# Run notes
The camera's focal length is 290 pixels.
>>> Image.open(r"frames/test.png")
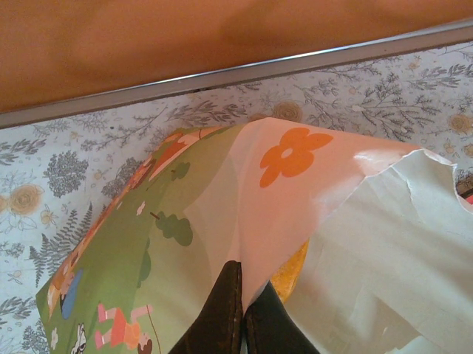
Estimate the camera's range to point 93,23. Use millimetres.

330

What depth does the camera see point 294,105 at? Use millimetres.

389

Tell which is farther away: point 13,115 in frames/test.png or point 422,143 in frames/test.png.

point 13,115 in frames/test.png

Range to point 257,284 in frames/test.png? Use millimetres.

74

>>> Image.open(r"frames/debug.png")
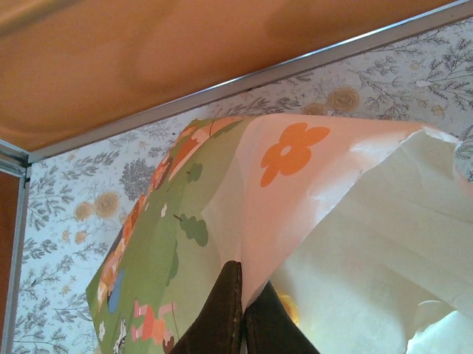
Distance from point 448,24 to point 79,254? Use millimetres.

581

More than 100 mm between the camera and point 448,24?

Yes.

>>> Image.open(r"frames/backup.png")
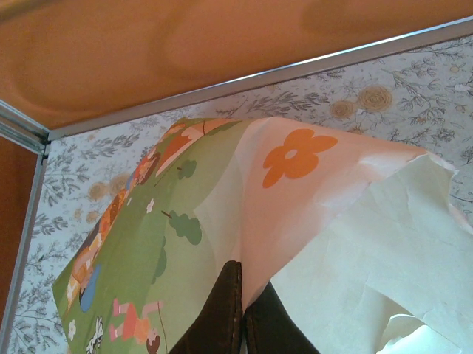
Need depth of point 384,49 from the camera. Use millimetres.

384

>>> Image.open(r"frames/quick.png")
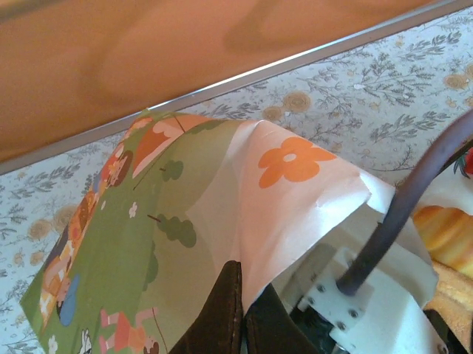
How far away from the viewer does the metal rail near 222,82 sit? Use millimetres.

468

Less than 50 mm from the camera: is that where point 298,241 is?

No.

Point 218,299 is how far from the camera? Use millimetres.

67

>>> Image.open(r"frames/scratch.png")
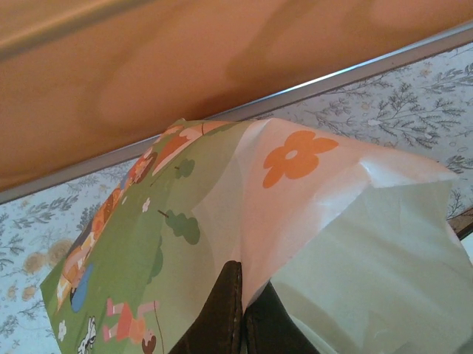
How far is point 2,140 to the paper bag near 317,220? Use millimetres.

474

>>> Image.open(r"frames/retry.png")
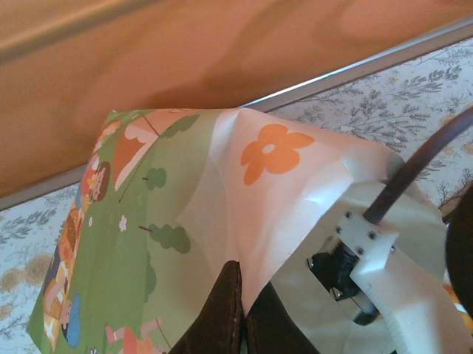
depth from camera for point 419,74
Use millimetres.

407

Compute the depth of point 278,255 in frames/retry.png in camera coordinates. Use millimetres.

86

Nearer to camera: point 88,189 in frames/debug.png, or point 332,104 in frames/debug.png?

point 332,104 in frames/debug.png

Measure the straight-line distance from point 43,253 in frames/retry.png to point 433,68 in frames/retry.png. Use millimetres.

600

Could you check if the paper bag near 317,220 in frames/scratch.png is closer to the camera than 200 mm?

Yes.

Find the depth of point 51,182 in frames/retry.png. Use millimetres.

448

